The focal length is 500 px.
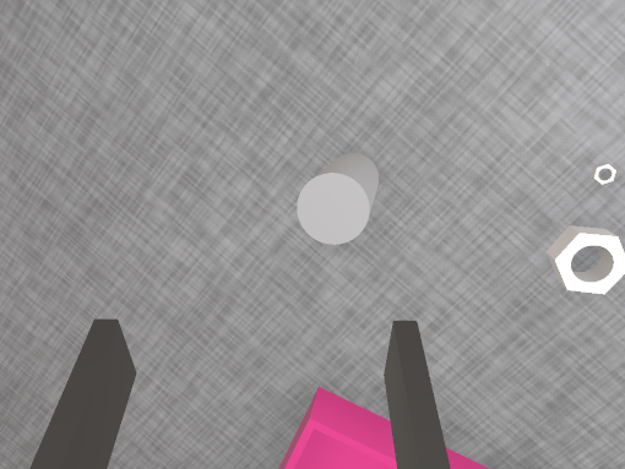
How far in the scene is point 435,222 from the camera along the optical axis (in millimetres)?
291

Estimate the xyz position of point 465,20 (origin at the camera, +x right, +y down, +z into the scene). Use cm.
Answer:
(8.0, -11.2, 26.2)

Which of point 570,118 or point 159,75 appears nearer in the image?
point 570,118

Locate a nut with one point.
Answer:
[598,273]

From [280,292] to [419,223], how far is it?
0.098 m

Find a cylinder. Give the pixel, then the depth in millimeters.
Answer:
(338, 200), 208 millimeters

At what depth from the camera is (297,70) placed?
0.929 ft

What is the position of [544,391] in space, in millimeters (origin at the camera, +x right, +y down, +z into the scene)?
(141, 95, 306)

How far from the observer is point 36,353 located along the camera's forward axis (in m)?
0.366

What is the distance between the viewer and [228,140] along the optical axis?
0.985 feet

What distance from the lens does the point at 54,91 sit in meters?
0.311

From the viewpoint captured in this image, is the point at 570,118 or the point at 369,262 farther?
the point at 369,262

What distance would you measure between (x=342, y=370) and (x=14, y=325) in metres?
0.245

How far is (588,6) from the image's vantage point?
0.252m

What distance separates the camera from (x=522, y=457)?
0.319 metres

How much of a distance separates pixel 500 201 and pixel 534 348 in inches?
3.64

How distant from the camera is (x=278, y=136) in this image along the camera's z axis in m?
0.294

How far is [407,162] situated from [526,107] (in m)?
0.068
